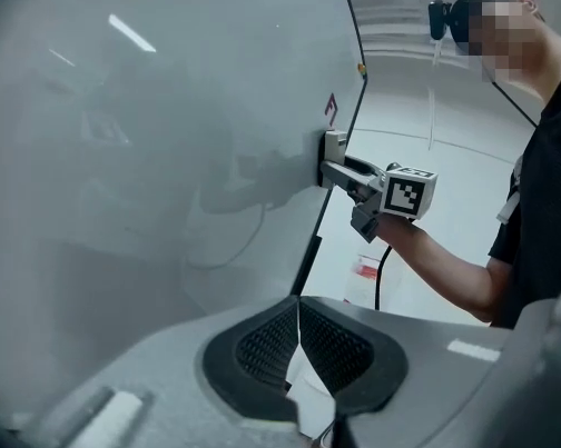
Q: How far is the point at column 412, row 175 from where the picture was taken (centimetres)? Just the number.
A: 19.4
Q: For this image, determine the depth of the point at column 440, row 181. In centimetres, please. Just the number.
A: 91.1
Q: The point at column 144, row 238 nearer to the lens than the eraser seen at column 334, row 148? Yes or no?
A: Yes
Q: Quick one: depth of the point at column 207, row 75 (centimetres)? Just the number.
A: 11.7
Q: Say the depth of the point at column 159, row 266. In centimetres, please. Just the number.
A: 13.9
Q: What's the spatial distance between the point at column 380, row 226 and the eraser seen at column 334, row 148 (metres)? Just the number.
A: 0.168
